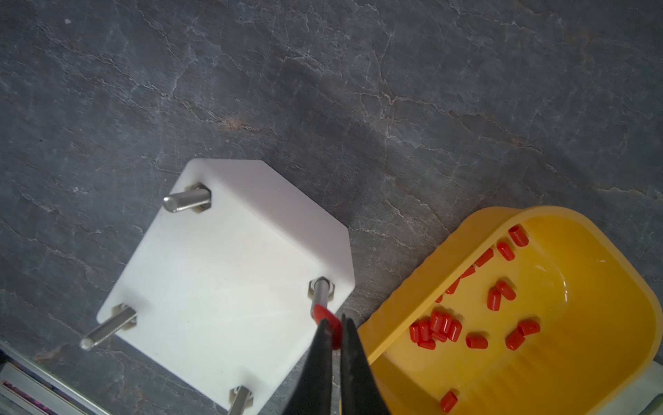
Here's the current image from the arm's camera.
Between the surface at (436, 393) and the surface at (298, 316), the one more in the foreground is the surface at (298, 316).
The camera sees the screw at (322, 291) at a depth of 4.7 inches.
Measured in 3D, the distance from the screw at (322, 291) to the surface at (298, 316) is 1.0 inches.
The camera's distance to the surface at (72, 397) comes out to 10.7 inches.
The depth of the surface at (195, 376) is 5.4 inches.
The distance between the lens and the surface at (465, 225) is 8.5 inches.
